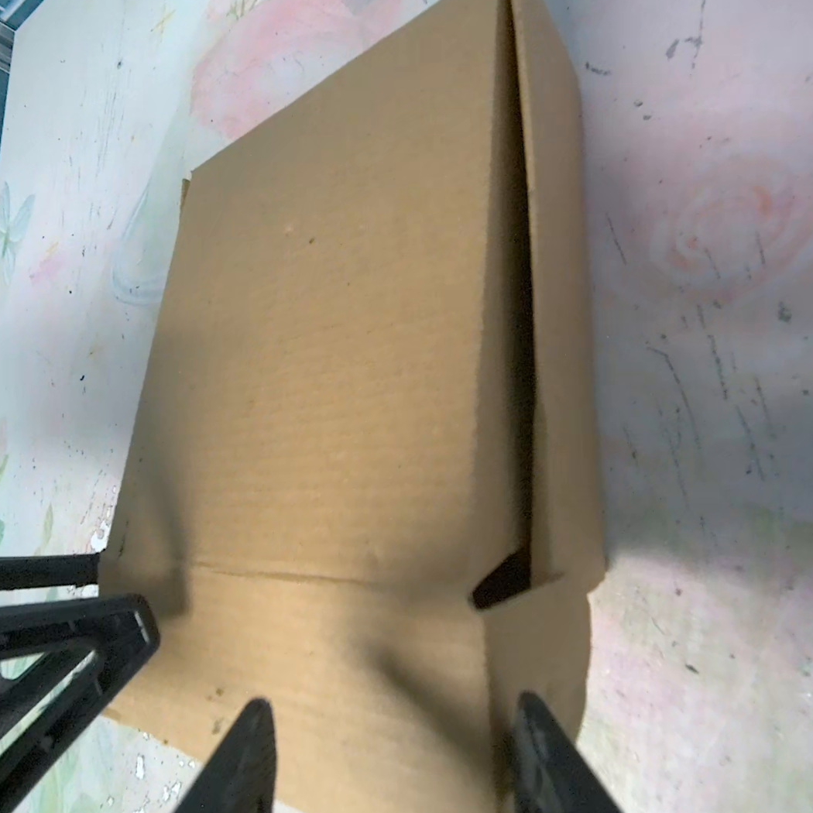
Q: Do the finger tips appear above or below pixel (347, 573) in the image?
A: below
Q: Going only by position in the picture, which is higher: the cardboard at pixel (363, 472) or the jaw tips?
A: the cardboard at pixel (363, 472)
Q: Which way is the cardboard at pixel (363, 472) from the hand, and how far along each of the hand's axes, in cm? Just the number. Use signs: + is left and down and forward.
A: 0.3, -2.8, 3.6
